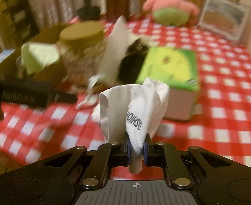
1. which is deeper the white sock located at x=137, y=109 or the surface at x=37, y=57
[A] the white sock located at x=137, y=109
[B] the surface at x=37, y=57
B
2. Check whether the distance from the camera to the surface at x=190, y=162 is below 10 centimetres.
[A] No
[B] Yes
B
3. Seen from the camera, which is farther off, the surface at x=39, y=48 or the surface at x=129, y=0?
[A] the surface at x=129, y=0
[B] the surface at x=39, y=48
A
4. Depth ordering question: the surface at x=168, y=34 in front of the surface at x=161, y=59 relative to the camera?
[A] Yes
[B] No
B
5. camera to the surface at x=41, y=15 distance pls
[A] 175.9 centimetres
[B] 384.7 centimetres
A
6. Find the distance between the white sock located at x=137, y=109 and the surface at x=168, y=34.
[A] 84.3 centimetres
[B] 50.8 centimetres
B
